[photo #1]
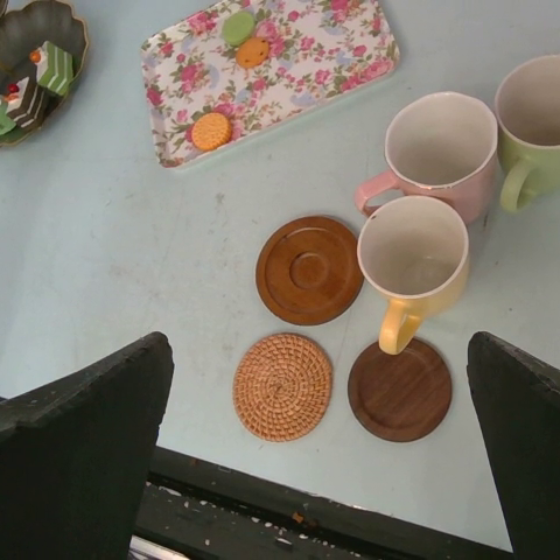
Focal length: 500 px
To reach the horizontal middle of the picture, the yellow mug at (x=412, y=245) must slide left.
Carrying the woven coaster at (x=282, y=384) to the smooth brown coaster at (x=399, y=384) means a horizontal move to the right in the frame.
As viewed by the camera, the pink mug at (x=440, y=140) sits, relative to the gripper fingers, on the right.
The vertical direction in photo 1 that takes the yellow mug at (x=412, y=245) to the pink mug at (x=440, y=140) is up.
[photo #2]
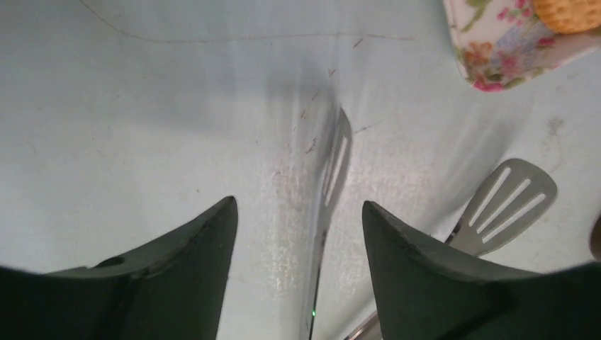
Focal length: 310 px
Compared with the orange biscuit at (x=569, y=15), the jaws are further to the left in the image.
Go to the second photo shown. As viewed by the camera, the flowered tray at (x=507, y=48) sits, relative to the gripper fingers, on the right.
